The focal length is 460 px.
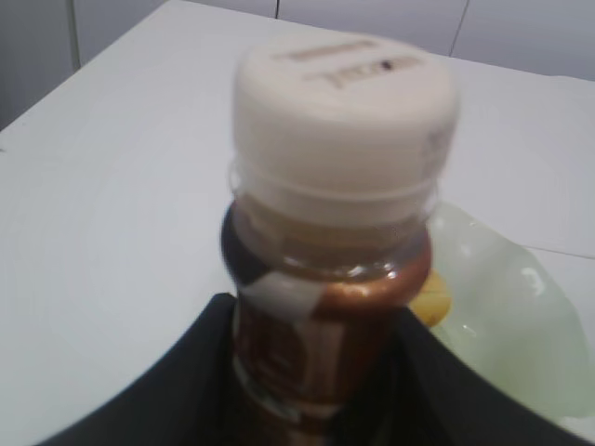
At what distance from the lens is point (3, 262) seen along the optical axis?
1.031 ft

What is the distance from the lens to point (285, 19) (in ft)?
2.942

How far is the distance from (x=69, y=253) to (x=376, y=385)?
29.9 centimetres

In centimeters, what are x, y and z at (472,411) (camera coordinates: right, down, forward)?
(2.6, 3.0, 6.9)

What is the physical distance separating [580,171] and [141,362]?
1.820ft

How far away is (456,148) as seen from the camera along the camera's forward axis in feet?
1.884

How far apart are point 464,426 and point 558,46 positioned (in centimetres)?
100.5

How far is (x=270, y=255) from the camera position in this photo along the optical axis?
2.93 inches

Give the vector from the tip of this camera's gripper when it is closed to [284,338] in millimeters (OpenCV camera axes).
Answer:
(-5, -10, -43)

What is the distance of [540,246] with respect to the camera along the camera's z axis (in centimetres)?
43.3

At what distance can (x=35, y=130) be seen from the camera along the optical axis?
456 millimetres

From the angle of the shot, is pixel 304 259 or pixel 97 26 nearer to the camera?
pixel 304 259

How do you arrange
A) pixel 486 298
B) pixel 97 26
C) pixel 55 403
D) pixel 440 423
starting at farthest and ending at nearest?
pixel 97 26, pixel 486 298, pixel 55 403, pixel 440 423

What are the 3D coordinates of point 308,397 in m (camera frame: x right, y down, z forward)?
(0.002, 0.034, 0.084)

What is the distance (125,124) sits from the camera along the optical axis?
49.3 centimetres

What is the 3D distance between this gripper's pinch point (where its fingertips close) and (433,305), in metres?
0.184

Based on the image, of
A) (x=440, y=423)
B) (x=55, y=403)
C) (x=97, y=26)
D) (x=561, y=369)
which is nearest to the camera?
(x=440, y=423)

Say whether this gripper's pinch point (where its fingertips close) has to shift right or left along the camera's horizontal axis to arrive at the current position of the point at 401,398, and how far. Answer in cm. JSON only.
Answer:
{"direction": "right", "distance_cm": 1.8}

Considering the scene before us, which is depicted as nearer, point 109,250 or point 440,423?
point 440,423

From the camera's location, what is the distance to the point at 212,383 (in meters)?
0.087

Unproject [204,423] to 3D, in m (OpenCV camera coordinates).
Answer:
(-0.017, 0.038, 0.081)

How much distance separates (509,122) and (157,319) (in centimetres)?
58.1

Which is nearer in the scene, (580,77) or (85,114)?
(85,114)

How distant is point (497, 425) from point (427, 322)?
22.9cm

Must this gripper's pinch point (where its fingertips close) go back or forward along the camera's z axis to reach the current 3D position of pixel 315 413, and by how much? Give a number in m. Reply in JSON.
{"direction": "back", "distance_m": 0.035}

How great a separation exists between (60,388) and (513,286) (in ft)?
0.965

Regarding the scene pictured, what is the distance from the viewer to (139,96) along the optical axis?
1.818 ft
